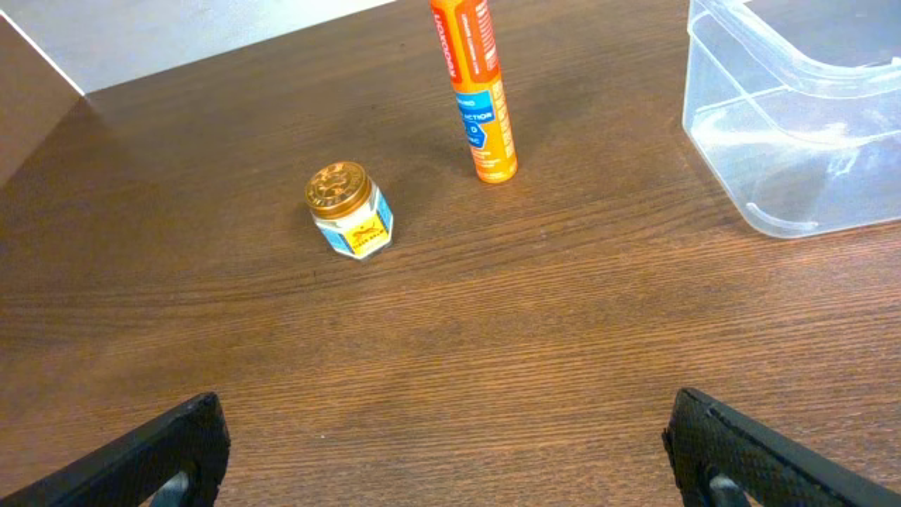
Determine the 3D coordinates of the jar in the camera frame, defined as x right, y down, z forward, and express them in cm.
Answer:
-6.1, -3.2, 26.1
